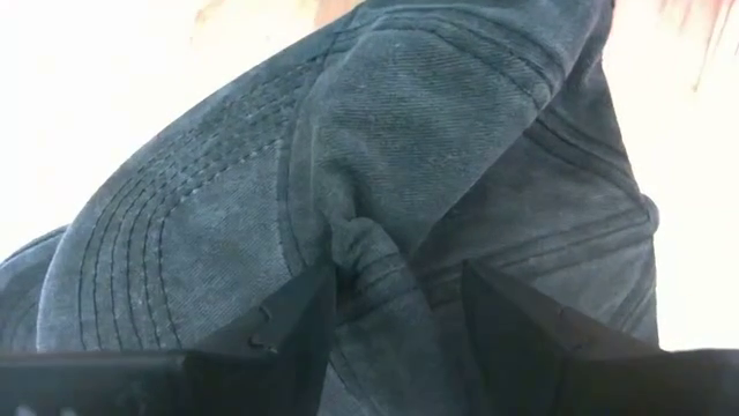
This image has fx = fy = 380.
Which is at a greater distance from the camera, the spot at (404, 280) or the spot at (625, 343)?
the spot at (404, 280)
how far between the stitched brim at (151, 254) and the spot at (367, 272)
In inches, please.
2.8 inches
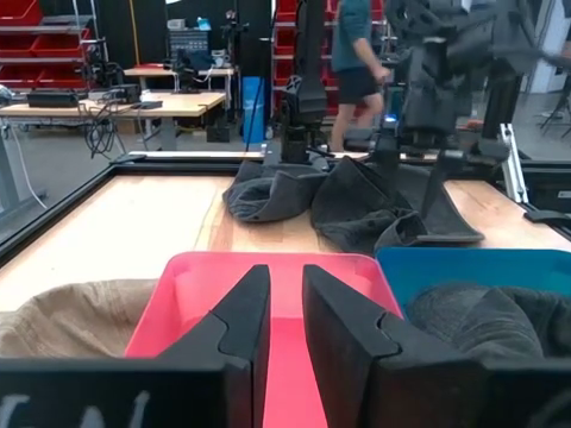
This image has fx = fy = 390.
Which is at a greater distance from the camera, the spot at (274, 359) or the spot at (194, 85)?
the spot at (194, 85)
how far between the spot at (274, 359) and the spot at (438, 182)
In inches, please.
11.1 inches
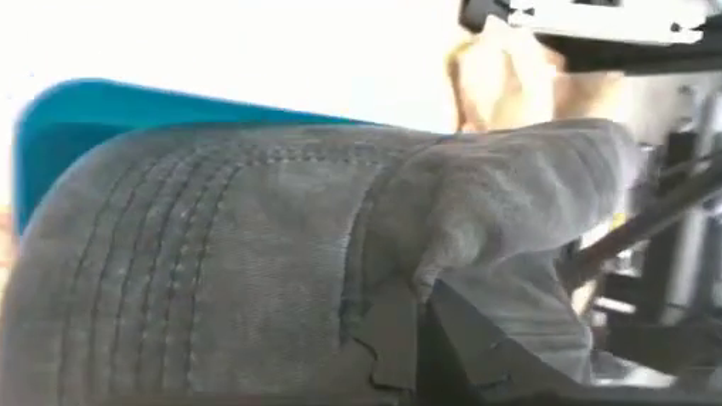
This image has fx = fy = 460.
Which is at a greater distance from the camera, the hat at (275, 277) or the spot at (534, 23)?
the spot at (534, 23)
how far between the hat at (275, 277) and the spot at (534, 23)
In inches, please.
13.7 inches
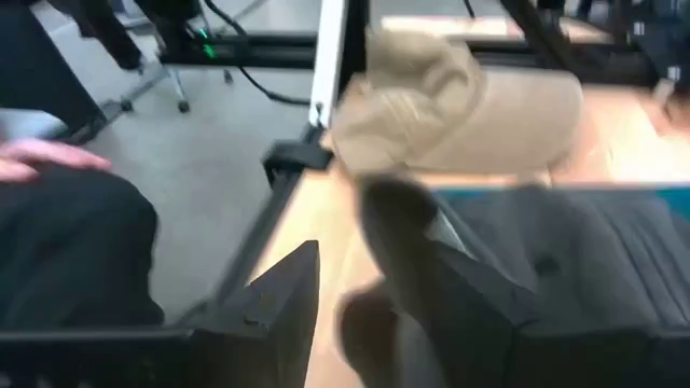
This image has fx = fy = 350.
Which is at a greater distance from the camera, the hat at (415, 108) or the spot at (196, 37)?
the spot at (196, 37)
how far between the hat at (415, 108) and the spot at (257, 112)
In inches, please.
76.3 inches
